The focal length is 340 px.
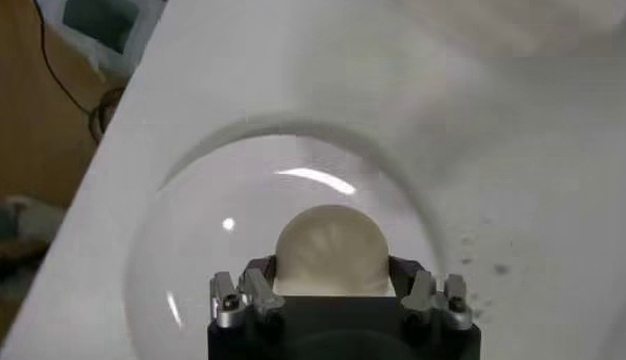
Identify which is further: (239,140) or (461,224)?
(461,224)

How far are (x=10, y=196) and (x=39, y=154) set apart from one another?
0.16 meters

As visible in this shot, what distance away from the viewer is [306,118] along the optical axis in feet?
1.19

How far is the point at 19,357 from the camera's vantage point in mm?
363

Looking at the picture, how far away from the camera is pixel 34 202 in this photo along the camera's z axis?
104.3cm

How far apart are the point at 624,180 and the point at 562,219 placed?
8.0 centimetres

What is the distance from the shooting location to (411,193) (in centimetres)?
36.8

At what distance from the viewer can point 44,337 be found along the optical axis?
363 mm

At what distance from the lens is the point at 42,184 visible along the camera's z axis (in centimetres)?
104.4

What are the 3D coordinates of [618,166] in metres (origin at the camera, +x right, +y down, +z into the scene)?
(0.338, -0.014, 0.371)

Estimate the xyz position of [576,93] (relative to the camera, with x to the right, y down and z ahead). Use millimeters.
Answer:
(287, -95, 366)

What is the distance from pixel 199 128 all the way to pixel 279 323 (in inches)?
10.34

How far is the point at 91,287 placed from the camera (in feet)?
1.19

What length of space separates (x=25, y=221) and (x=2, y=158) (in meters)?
0.21

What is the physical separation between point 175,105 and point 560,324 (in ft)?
1.61

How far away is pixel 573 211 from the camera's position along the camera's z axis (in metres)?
0.37

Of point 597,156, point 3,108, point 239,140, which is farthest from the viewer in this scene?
point 3,108

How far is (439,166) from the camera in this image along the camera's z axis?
1.206 ft

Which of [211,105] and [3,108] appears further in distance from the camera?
[3,108]

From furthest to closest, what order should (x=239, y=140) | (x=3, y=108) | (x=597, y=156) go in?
(x=3, y=108) → (x=597, y=156) → (x=239, y=140)

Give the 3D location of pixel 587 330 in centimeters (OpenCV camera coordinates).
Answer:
(31.3, 17.1, 38.0)

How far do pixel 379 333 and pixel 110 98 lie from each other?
1.14 m

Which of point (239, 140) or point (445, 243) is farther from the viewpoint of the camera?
point (445, 243)
